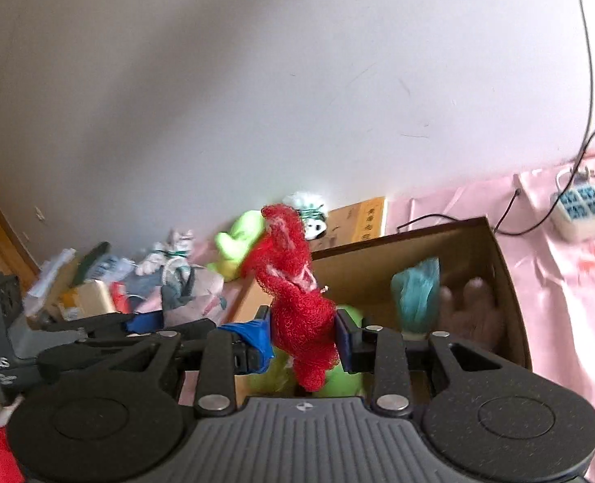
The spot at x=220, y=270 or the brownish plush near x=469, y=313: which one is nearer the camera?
brownish plush near x=469, y=313
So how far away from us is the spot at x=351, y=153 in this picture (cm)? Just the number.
58.2
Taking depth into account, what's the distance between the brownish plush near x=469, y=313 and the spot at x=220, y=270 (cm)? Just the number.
51.3
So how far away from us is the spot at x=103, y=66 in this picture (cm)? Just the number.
60.2
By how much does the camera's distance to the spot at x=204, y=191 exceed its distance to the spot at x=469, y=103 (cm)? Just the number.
31.4
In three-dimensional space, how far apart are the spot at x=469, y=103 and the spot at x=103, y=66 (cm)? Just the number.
88.5
